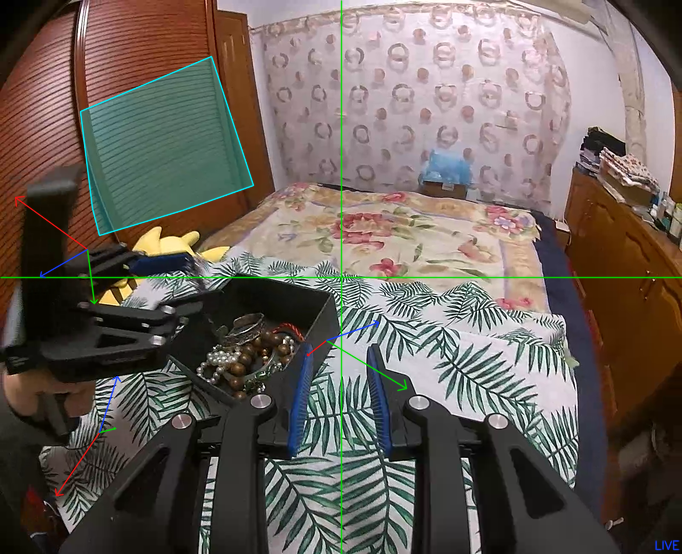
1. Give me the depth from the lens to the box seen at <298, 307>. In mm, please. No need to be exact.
271 mm
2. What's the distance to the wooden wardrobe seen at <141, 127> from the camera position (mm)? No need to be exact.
653 mm
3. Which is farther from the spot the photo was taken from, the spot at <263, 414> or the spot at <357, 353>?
The spot at <357, 353>
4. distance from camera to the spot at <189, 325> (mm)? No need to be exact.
238 mm
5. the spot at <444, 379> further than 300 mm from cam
No
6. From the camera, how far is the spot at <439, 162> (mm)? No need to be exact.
1639 mm
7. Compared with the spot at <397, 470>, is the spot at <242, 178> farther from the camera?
Yes
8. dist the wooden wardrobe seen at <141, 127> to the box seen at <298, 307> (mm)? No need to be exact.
1046 mm
